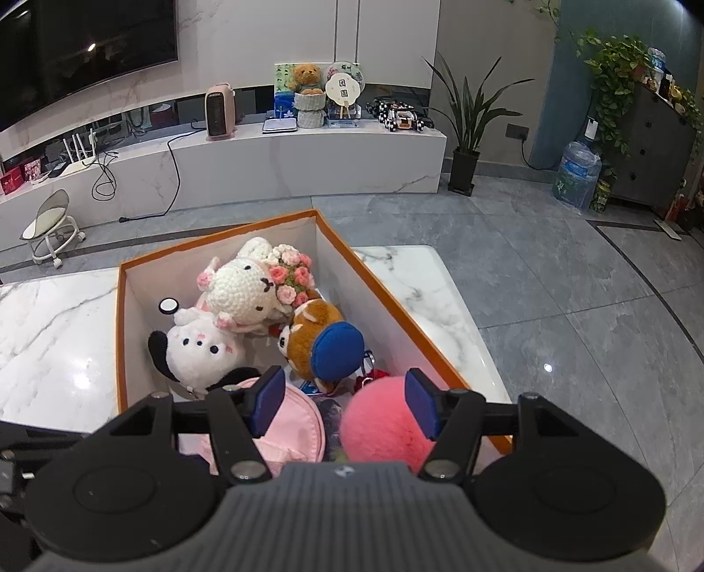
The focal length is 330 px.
Input: nearer the camera? point (534,177) or point (113,73)
A) point (113,73)
B) point (534,177)
Output: A)
Input: Measure how much further back point (67,216) is relative to point (212,370).
A) 1476 mm
B) 829 mm
C) 2627 mm
Output: B)
Input: Give me the depth of point (341,289).
A) 229 mm
B) 338 mm
C) 105 mm
D) 155 mm
Output: B)
Input: What's the distance between point (212,370) and point (67,216)?
A) 1509 mm
B) 846 mm
Output: A)
Input: Say how far point (296,430) is from point (341,289).
A) 163 mm
B) 351 mm
Output: A)
Input: Estimate the camera's range to point (394,425).
A) 409 mm
B) 193 mm
Output: B)
Input: How far away from the viewer does point (296,430) sit?
A) 212 mm
B) 301 mm
C) 149 mm
D) 428 mm
Output: A)
